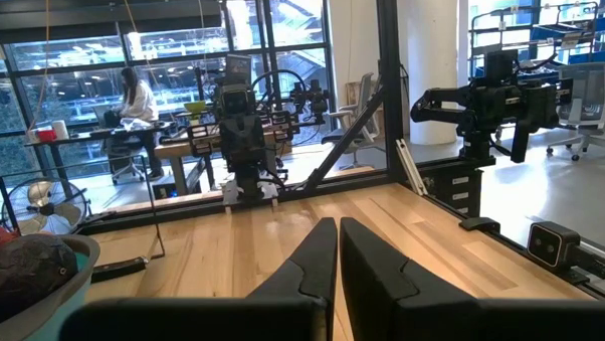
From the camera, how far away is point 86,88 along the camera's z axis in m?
3.774

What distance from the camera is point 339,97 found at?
414.2 cm

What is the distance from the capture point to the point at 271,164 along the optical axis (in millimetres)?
776

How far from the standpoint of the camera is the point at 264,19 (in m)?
3.841

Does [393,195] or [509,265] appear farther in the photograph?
[393,195]

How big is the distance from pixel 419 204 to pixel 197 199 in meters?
0.524

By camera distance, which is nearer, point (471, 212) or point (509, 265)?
point (509, 265)

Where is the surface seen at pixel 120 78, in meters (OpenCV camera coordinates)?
(-2.083, -1.045, 3.776)

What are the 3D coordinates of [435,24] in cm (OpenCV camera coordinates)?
(151.0, -164.8, 364.3)

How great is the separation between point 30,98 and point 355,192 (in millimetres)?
4452

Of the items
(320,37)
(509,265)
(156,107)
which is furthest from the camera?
(320,37)

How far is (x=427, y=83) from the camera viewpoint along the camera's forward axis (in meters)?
3.822

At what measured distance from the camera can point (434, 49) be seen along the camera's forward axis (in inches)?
145.84

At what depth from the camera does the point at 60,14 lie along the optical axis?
3.684 metres

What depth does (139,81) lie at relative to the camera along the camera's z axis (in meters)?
3.578

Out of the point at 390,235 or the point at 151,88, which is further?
the point at 151,88

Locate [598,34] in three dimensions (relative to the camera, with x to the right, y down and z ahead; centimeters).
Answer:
(343.0, -157.1, 366.2)

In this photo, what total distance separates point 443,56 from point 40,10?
453.9cm

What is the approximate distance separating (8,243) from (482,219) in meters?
0.600

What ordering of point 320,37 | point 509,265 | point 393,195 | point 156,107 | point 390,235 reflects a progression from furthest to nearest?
point 320,37
point 156,107
point 393,195
point 390,235
point 509,265

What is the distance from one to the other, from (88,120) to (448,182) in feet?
13.690

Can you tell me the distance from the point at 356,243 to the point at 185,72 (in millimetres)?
4082

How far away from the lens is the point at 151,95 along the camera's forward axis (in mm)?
3607
